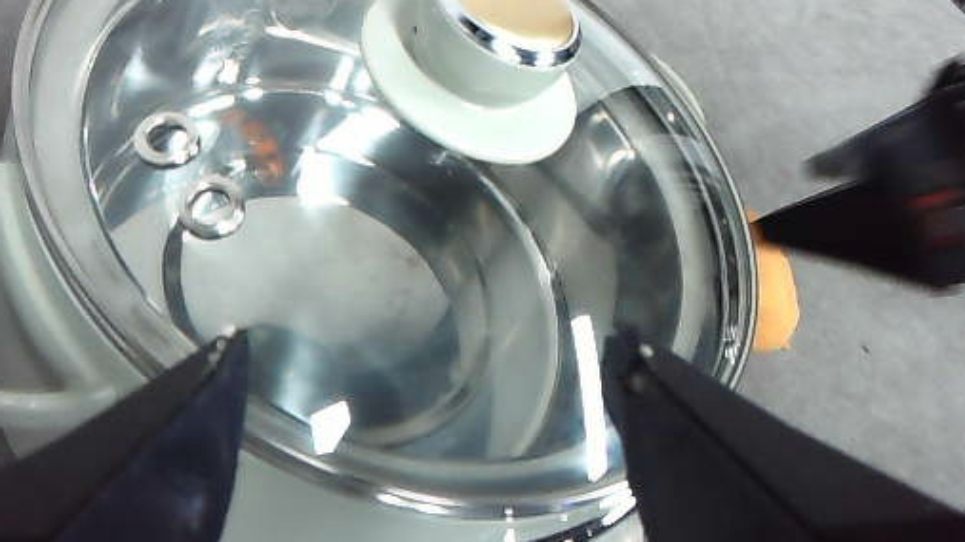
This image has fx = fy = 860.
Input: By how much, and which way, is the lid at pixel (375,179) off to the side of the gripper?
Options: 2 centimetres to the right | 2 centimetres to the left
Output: 2 centimetres to the left
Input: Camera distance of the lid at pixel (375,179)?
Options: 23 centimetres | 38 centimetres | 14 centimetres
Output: 38 centimetres
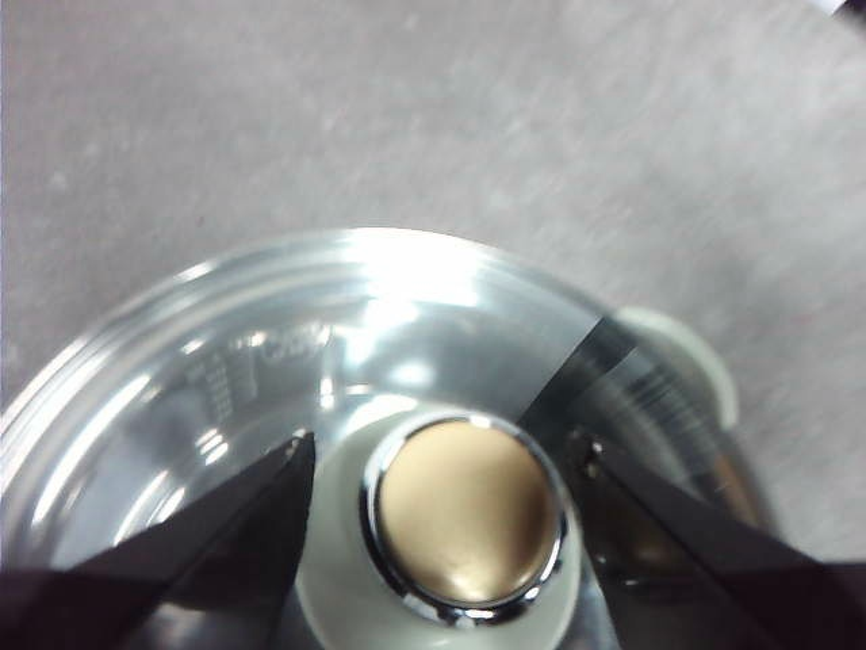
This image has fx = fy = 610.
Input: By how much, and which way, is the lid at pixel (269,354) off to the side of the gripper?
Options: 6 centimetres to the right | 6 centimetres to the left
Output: 6 centimetres to the left
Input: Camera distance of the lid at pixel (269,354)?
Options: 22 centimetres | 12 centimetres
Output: 22 centimetres
